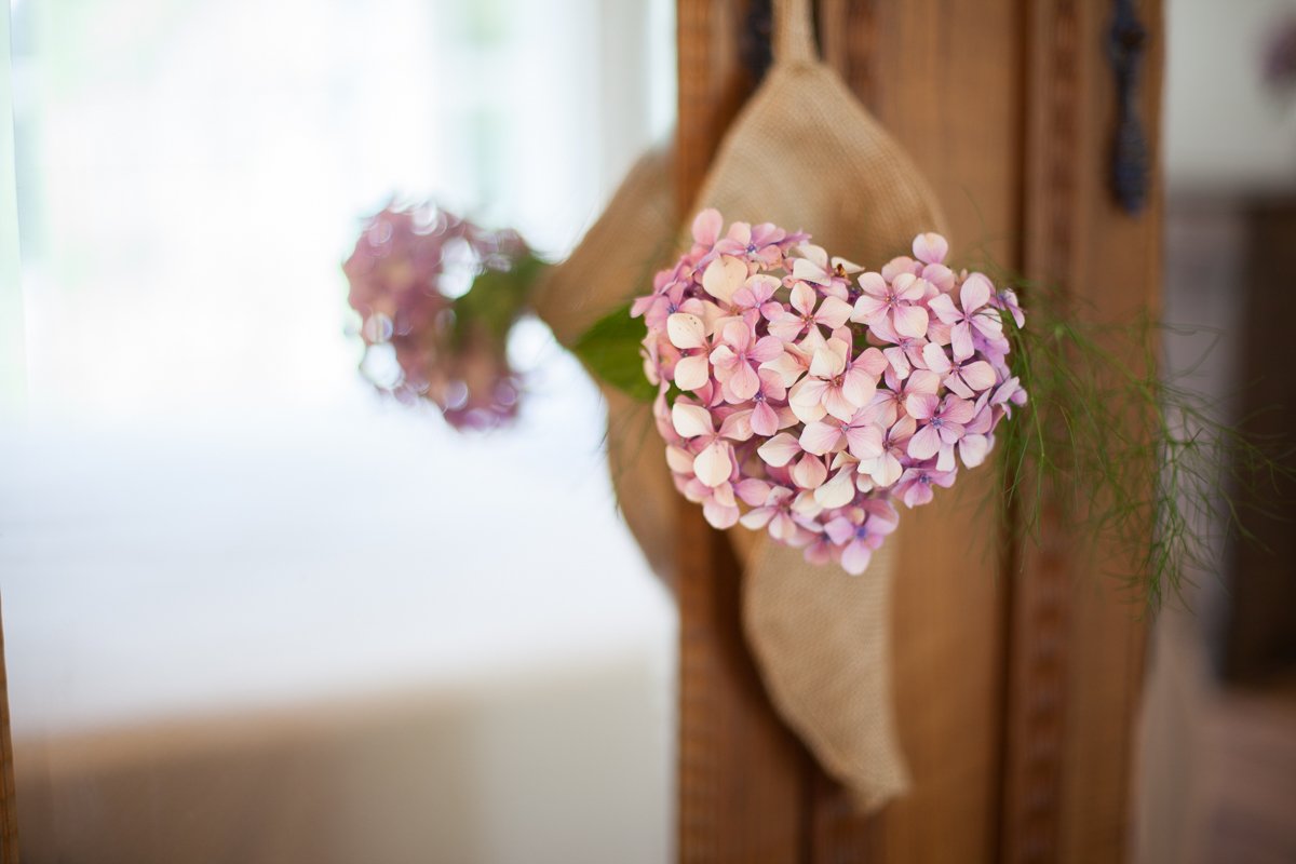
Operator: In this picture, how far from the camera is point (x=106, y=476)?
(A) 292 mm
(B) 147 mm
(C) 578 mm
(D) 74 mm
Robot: C
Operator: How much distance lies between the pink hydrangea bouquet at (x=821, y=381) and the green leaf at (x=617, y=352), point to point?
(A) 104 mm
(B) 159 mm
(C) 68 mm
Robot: B
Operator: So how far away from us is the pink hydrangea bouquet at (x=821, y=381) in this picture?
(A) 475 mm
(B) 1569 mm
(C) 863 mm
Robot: A
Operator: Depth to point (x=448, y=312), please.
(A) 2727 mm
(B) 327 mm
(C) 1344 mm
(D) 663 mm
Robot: D
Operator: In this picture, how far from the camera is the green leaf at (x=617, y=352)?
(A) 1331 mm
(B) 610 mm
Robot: B
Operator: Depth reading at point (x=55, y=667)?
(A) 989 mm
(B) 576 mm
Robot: B
